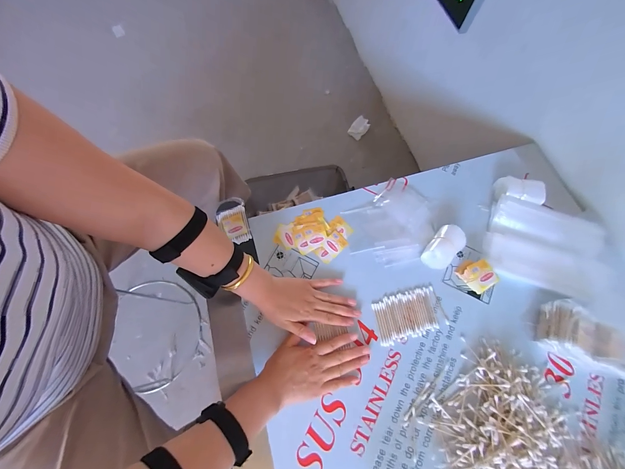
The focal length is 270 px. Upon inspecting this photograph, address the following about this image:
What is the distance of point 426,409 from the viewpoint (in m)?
0.429

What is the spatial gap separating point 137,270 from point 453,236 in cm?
101.7

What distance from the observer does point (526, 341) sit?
18.33 inches

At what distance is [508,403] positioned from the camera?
405mm

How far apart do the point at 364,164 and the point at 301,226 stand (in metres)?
0.680

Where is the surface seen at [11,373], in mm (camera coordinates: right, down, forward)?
(-224, 103, 198)

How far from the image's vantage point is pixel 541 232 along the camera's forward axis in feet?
1.738

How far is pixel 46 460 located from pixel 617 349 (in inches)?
30.78

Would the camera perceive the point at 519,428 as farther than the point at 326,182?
No

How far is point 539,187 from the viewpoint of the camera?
542mm

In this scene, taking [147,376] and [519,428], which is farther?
[147,376]

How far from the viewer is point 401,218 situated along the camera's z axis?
1.741 feet

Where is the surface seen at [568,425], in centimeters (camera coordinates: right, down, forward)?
(40.8, 30.5, 42.3)

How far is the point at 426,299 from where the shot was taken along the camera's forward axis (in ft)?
1.608

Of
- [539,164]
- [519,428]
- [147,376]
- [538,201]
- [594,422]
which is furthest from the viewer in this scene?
[147,376]

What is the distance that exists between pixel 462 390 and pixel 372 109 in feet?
3.738

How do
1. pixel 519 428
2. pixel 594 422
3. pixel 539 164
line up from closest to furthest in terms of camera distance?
1. pixel 519 428
2. pixel 594 422
3. pixel 539 164

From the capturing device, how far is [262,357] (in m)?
0.485

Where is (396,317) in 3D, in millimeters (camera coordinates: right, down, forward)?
(151, 150, 478)

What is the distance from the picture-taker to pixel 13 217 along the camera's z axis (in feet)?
0.658

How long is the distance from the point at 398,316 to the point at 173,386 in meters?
0.771

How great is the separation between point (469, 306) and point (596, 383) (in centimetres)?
22.9

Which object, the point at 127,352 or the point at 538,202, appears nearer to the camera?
the point at 538,202
